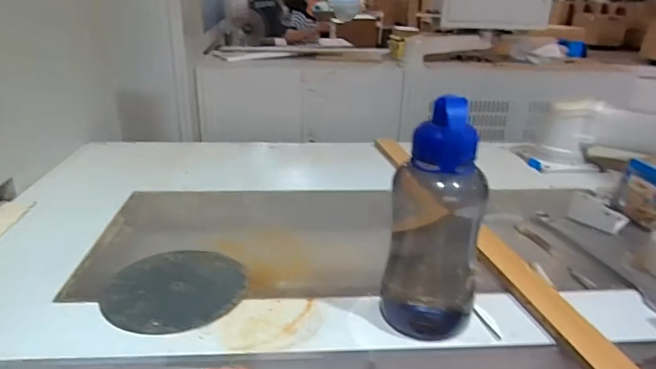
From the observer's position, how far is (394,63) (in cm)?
253.7

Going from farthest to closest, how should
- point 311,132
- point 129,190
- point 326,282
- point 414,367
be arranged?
point 311,132
point 129,190
point 326,282
point 414,367

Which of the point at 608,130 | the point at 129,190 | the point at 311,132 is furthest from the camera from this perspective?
the point at 311,132

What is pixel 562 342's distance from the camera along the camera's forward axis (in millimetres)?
527

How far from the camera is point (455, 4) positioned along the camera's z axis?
2581 millimetres

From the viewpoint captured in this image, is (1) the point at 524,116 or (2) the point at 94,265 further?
(1) the point at 524,116

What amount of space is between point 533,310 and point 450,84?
1959 mm

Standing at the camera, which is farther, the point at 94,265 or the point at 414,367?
the point at 94,265

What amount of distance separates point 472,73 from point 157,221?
6.588 feet

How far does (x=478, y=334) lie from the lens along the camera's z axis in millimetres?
545

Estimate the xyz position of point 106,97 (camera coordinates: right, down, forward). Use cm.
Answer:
(-56.9, -22.4, 122.1)

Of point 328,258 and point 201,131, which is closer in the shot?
point 328,258

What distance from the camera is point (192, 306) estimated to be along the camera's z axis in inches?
22.74

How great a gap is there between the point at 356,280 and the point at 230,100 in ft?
6.107

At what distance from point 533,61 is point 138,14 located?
2049 millimetres

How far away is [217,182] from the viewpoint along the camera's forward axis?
3.090 feet

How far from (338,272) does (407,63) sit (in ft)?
6.499

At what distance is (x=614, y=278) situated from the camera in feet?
2.184

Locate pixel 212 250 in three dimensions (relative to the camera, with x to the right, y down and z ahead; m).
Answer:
(-0.170, 0.097, 0.696)

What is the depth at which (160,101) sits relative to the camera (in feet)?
6.572

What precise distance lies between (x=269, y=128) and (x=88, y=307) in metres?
1.779

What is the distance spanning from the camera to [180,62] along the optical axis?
2026 millimetres

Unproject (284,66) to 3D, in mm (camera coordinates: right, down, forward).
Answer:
(-223, -601, 2422)
